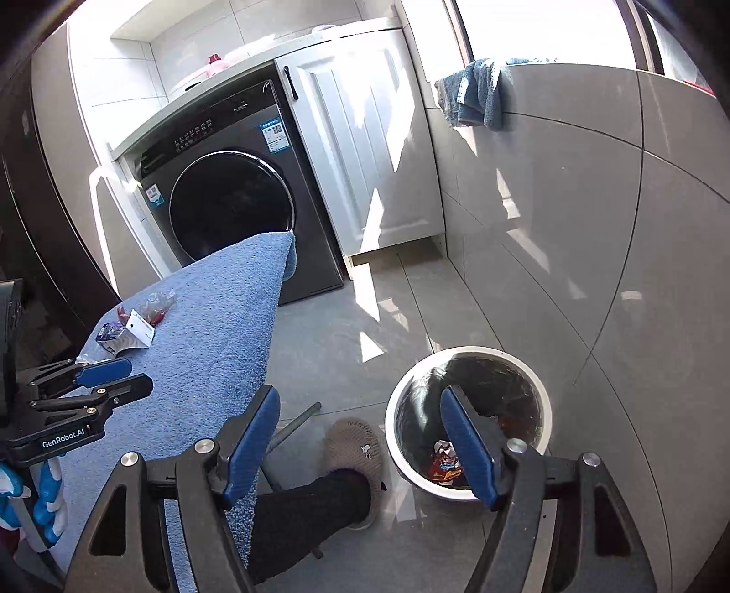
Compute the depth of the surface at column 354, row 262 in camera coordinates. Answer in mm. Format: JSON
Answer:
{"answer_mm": 1235}
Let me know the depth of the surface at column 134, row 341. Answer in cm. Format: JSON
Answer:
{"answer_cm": 31.6}
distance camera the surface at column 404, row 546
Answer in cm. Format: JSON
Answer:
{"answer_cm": 43.2}
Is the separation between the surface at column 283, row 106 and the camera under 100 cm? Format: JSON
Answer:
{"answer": true}
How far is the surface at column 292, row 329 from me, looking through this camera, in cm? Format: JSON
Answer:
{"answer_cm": 102.0}
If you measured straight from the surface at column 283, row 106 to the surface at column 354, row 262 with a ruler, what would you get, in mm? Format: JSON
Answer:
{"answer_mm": 734}
